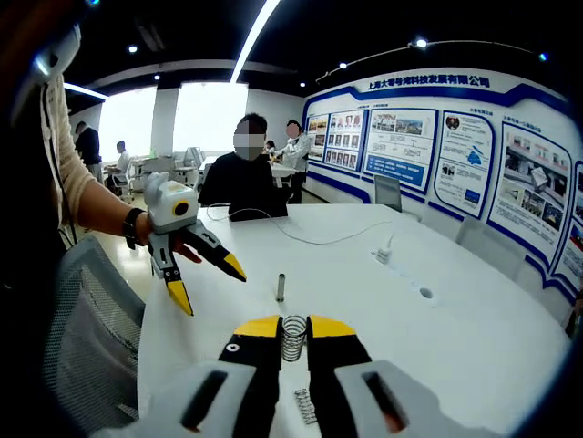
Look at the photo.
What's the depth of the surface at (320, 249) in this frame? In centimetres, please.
53.8 cm

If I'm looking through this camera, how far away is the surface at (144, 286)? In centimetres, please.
114.5 cm

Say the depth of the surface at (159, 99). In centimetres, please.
288.3 cm

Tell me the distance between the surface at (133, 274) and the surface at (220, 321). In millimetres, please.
1652 mm

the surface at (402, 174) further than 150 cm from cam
Yep

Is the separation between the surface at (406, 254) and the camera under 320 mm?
Nope

